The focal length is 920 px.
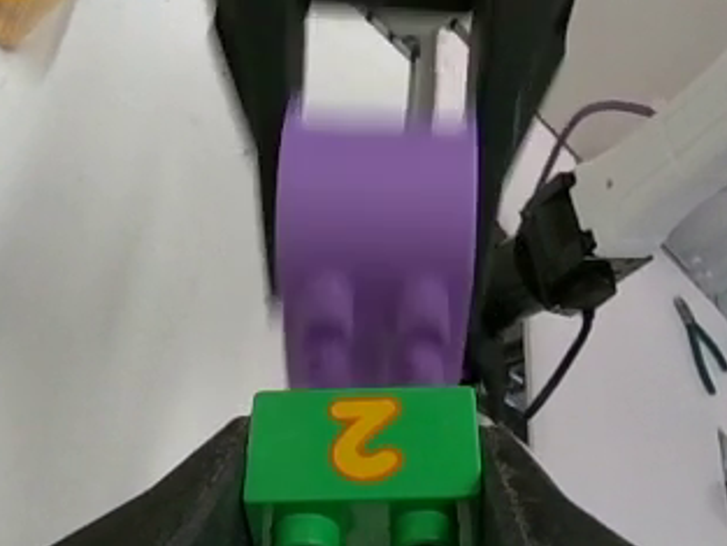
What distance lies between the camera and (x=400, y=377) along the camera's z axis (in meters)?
0.154

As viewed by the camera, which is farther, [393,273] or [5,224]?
[5,224]

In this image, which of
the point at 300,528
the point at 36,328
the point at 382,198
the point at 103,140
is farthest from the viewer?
the point at 103,140

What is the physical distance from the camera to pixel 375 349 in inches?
6.20

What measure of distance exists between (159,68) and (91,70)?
0.052m

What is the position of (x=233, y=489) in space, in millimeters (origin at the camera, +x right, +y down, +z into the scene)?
(-17, 28, 116)

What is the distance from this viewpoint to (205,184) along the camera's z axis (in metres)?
0.557

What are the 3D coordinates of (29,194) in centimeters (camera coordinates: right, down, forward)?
(-16.4, -3.8, 46.0)

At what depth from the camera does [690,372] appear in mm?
1028

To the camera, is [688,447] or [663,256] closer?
[688,447]

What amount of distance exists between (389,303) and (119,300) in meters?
0.347

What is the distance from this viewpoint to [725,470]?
0.994m

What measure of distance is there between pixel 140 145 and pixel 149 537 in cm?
46.0

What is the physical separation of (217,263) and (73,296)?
0.102 meters

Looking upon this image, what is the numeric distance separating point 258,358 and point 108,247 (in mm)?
107

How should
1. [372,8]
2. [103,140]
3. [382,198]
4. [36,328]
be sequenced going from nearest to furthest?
[382,198] → [372,8] → [36,328] → [103,140]

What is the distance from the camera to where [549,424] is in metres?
0.742

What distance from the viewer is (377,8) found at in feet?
0.685

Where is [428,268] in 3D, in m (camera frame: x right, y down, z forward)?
(0.011, -0.001, 0.147)

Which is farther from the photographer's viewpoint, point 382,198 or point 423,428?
point 382,198

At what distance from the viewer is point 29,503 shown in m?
0.391

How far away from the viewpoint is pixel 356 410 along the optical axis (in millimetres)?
126

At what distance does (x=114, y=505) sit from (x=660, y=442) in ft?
2.068
